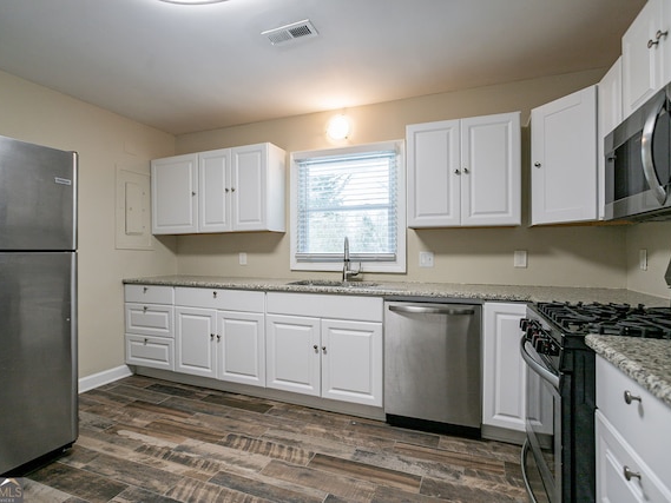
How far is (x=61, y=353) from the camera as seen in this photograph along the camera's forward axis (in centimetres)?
191

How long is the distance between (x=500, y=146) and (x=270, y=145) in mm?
1877

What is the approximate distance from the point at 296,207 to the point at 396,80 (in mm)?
1394

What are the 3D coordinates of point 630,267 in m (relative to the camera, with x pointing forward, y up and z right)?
(2.40, -0.11, 1.95)

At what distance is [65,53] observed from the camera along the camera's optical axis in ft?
7.32

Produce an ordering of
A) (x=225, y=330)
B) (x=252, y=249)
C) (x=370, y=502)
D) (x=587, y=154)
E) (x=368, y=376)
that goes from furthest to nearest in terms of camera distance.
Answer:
(x=252, y=249)
(x=225, y=330)
(x=368, y=376)
(x=587, y=154)
(x=370, y=502)

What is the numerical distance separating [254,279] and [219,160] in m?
1.17

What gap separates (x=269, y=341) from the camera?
2.74 metres

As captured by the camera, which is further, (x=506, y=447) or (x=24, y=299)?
(x=506, y=447)

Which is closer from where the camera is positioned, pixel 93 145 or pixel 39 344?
pixel 39 344

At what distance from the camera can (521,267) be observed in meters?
2.68

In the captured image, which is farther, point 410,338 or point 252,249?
point 252,249

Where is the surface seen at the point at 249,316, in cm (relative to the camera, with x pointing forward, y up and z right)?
(280, -52, -69)

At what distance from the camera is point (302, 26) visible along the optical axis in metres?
2.01

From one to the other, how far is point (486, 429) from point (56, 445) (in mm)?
2511

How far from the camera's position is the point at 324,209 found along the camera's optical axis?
3291 mm

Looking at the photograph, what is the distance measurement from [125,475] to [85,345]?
5.20 feet

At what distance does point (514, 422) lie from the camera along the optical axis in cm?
213

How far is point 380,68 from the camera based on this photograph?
8.22 feet

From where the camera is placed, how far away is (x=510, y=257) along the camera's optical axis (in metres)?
2.71

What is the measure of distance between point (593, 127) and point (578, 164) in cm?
21

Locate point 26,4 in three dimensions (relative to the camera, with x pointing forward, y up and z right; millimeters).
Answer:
(1776, 1280, -1600)

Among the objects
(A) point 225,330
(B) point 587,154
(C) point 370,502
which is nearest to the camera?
(C) point 370,502
